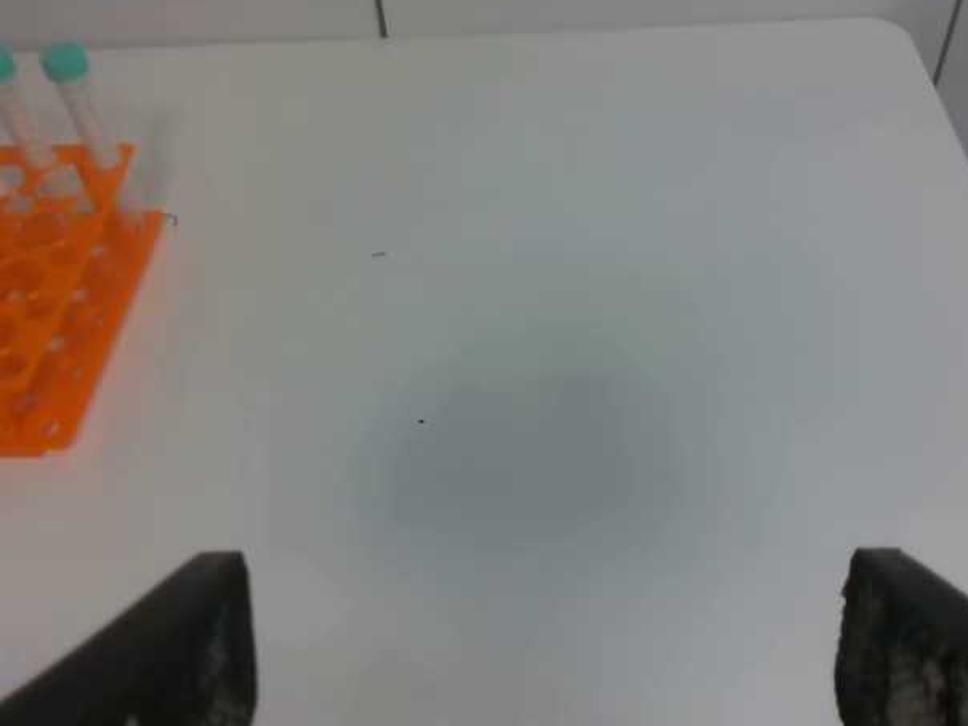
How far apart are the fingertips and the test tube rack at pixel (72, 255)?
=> 43.6 centimetres
